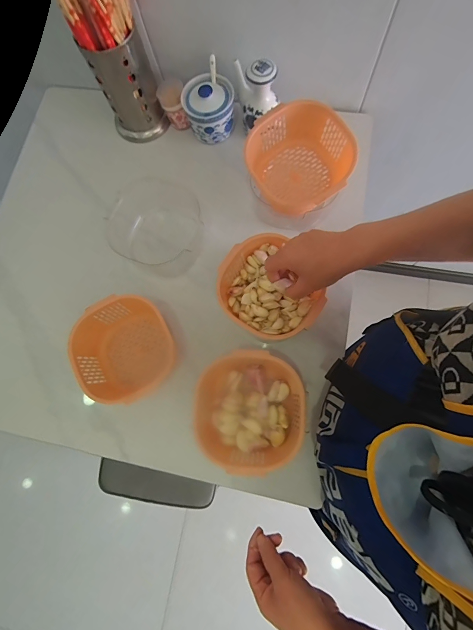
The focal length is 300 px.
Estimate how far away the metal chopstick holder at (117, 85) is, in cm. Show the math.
Opposite edges: (110, 48), (145, 142)
Real size ≈ 18.4 cm
Size in the image = √((145 − 110)² + (142 − 48)²) = 100 px
Distance from the camera = focal length × real size / size in the image = 300 × 18.4 / 100 = 55.2 cm
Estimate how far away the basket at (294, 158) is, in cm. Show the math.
Opposite edges: (255, 185), (346, 124)
Real size ≈ 17.9 cm
Size in the image = √((346 − 255)² + (185 − 124)²) = 110 px
Distance from the camera = focal length × real size / size in the image = 300 × 17.9 / 110 = 48.8 cm
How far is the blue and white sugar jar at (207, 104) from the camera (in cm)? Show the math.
Opposite edges: (213, 54), (208, 144)
Real size ≈ 17.0 cm
Size in the image = √((213 − 208)² + (144 − 54)²) = 90 px
Distance from the camera = focal length × real size / size in the image = 300 × 17.0 / 90 = 56.7 cm
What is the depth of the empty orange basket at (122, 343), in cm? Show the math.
Opposite edges: (122, 295), (122, 403)
Real size ≈ 17.6 cm
Size in the image = 403 − 295 = 108 px
Distance from the camera = focal length × real size / size in the image = 300 × 17.6 / 108 = 48.9 cm
